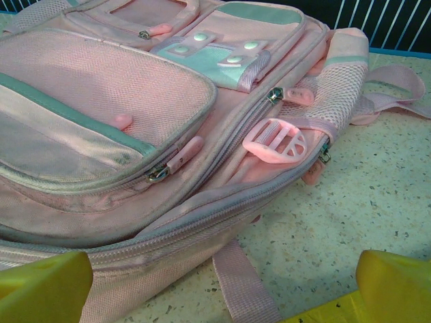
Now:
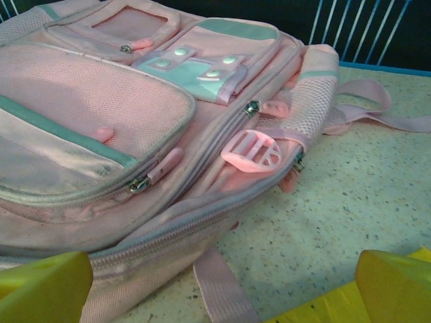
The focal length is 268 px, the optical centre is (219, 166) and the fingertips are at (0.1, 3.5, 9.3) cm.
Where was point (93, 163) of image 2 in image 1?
[111, 151]
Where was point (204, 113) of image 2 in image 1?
[225, 101]
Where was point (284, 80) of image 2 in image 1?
[308, 66]
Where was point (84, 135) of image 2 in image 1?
[102, 123]
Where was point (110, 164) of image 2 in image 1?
[128, 152]
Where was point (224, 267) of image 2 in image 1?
[244, 261]
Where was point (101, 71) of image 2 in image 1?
[120, 58]
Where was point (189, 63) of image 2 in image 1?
[209, 48]
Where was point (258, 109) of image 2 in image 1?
[281, 96]
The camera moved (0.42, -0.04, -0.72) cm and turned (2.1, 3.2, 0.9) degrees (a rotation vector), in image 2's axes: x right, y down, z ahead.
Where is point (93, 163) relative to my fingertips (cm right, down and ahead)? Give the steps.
In image 1: (111, 151)
Lens distortion: small
With the camera's turn undone = (111, 151) rotated by (-2.1, -3.2, -0.9) degrees = (93, 162)
Disparity in y = 162 − 163 = -1 px, too small to triangulate
Estimated depth ≈ 15.5 cm
Right of the camera = (x − centre x) × depth ÷ focal length = (93 − 219) × 15.5 ÷ 268 = -7.3 cm
Down from the camera = (y − centre y) × depth ÷ focal length = (163 − 166) × 15.5 ÷ 268 = -0.2 cm
Offset = (right, down, depth) − fingertips = (-7.3, -0.2, 15.5) − (0.1, 3.5, 9.3) = (-7.4, -3.7, 6.2) cm
Between the fingers? no
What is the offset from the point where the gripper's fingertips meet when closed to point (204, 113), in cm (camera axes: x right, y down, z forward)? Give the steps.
In image 1: (225, 101)
Lens distortion: small
With the camera's turn undone = (225, 101) rotated by (-2.1, -3.2, -0.9) degrees = (209, 111)
Disparity in x = 209 − 204 = 5 px, too small to triangulate
Estimated depth ≈ 21.7 cm
Right of the camera = (x − centre x) × depth ÷ focal length = (204 − 219) × 21.7 ÷ 268 = -1.2 cm
Down from the camera = (y − centre y) × depth ÷ focal length = (113 − 166) × 21.7 ÷ 268 = -4.3 cm
Offset = (right, down, depth) − fingertips = (-1.2, -4.3, 21.7) − (0.1, 3.5, 9.3) = (-1.3, -7.8, 12.4) cm
Between the fingers? no
